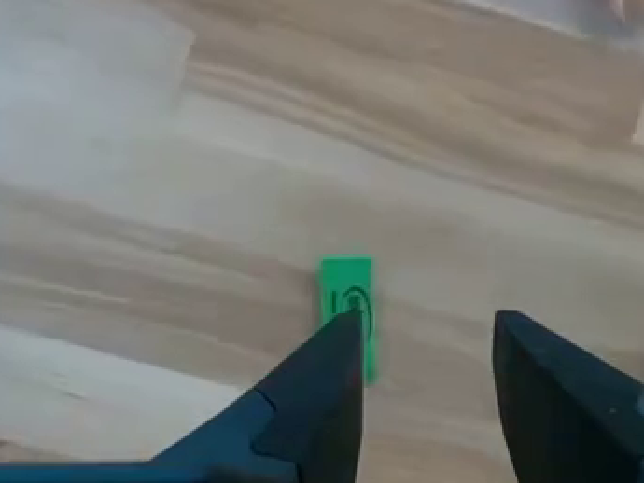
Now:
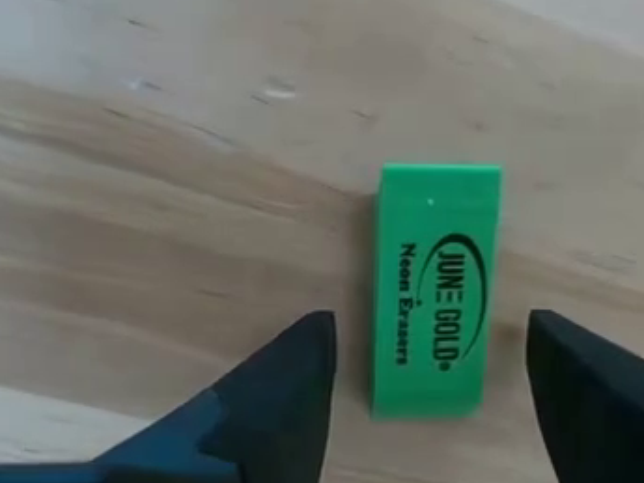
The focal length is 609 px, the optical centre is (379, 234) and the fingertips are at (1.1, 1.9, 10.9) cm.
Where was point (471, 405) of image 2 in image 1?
[375, 376]
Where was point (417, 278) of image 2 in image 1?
[339, 307]
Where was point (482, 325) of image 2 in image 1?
[369, 328]
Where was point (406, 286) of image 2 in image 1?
[333, 309]
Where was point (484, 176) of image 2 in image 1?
[365, 261]
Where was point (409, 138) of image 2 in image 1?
[333, 247]
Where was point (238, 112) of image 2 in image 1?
[255, 237]
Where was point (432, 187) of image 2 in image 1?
[343, 266]
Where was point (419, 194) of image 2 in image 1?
[337, 270]
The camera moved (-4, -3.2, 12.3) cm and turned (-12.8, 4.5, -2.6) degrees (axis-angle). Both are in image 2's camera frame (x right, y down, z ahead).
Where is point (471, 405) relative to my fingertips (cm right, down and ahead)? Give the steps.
Same point in image 1: (375, 376)
Lens distortion: small
With the camera's turn undone = (375, 376) rotated by (12.8, -4.5, 2.6) degrees = (324, 236)
Disparity in y = 236 - 405 = -169 px
Pixels from centre = 236 - 234 = 2 px
Depth = (focal length * move down - pixels from centre * move ahead) / disparity = (609 * (-3.2) - 2 * 12.3) / (-169) = (-1948.8 - 24.6) / (-169) = -1973.4 / (-169) = 11.7 cm
Right of the camera = (x - centre x) * depth / focal length = (471 - 379) * 11.7 / 609 = 1.8 cm
Down from the camera = (y - centre y) * depth / focal length = (405 - 234) * 11.7 / 609 = 3.3 cm
From the fingertips = (right, down, depth) - fingertips = (1.8, 3.3, 11.7) - (1.1, 1.9, 10.9) = (0.7, 1.4, 0.8) cm
Between the fingers? maybe
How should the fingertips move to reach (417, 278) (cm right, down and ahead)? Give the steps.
Same point in image 1: (339, 307)
Lens distortion: small
With the camera's turn undone = (339, 307) rotated by (12.8, -4.5, 2.6) degrees = (290, 167)
Disparity in x = 290 - 417 = -127 px
Pixels from centre = 290 - 379 = -89 px
Depth = (focal length * move right - pixels from centre * move ahead) / disparity = (609 * (-4) - (-89) * 12.3) / (-127) = (-2436 - (-1094.7)) / (-127) = -1341.3 / (-127) = 10.6 cm
Right of the camera = (x - centre x) * depth / focal length = (417 - 379) * 10.6 / 609 = 0.7 cm
Down from the camera = (y - centre y) * depth / focal length = (278 - 234) * 10.6 / 609 = 0.8 cm
From the fingertips = (right, down, depth) - fingertips = (0.7, 0.8, 10.6) - (1.1, 1.9, 10.9) = (-0.4, -1.1, -0.3) cm
Between the fingers? maybe
